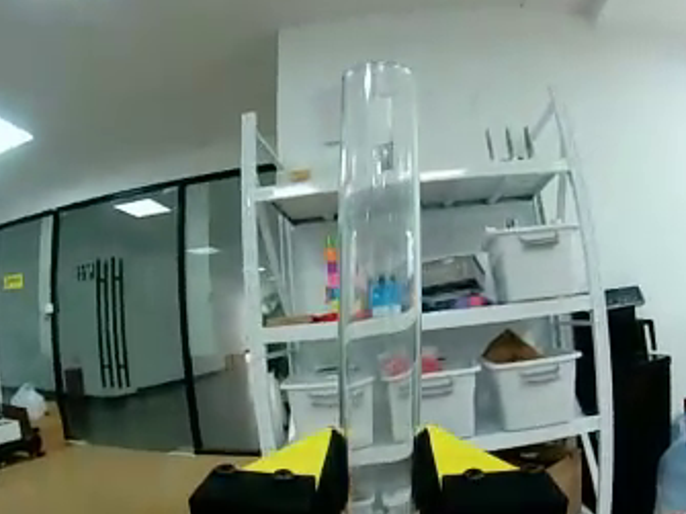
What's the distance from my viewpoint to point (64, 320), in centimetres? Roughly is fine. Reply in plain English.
Point (64, 320) appears at a camera distance of 355 cm.

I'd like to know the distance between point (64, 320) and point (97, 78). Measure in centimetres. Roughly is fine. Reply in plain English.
Measured in 3D, the distance from point (64, 320) to point (97, 78) is 235 cm.

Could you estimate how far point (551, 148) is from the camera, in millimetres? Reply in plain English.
From the viewpoint of this photo, point (551, 148) is 1799 mm away.

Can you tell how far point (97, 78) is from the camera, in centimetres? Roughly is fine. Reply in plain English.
Point (97, 78) sits 242 cm from the camera.

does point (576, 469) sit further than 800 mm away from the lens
yes

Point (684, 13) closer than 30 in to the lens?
no

